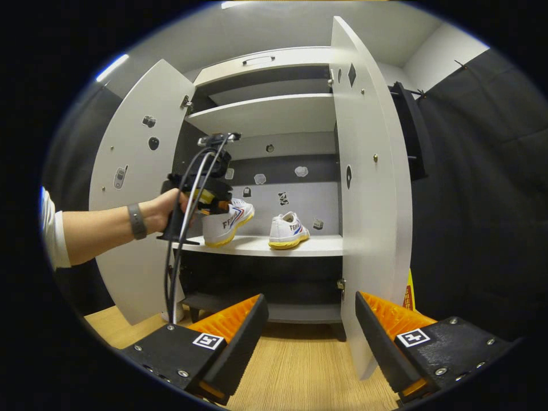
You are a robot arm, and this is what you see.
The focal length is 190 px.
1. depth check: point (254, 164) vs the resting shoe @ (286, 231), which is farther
My answer is point (254, 164).
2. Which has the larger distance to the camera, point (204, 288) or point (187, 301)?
Point (204, 288) is farther.
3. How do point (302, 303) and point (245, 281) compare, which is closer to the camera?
Pretty sure it's point (302, 303).
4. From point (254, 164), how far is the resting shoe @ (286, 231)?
approx 43.2 centimeters
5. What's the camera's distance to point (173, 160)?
About 48.5 centimeters from the camera.
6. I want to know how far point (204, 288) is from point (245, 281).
Roughly 15.5 centimeters in a straight line.
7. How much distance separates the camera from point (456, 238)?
Roughly 51.0 centimeters.
